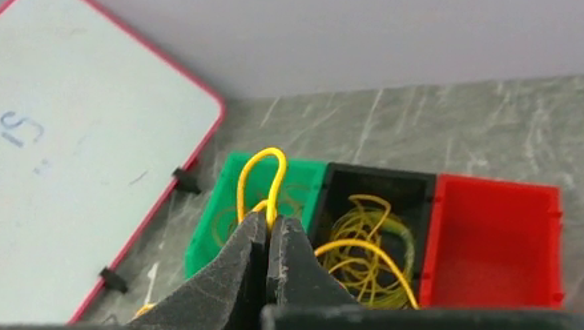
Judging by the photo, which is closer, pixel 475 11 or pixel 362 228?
pixel 362 228

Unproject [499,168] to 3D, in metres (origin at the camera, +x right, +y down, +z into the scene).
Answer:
(0.251, 0.004, 0.696)

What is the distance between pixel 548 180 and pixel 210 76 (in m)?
0.472

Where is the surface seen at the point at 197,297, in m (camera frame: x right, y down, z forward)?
(-0.015, 0.021, 0.091)

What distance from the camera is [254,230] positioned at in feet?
0.431

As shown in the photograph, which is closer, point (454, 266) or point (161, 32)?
point (454, 266)

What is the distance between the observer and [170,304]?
89 mm

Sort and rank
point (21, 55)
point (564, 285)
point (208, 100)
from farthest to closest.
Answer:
point (208, 100)
point (21, 55)
point (564, 285)

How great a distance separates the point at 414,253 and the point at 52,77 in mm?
478

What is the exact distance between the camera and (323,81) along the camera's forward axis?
0.824 meters

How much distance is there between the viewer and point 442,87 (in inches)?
31.43

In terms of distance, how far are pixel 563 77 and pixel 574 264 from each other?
0.283m

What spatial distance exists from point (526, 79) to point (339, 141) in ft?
0.881

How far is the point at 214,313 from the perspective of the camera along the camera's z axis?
8.4 centimetres

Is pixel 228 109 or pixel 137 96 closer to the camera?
pixel 137 96

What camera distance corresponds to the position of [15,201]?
65.7 cm

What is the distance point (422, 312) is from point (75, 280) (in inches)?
27.07

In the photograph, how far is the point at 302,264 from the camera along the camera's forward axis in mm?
106

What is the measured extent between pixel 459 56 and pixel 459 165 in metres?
0.156

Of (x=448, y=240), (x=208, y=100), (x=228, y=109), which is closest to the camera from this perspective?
(x=448, y=240)

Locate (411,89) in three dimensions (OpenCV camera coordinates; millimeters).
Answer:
(167, -105, 805)

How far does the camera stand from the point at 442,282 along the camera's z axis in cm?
61.7

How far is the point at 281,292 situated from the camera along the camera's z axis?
9.4cm
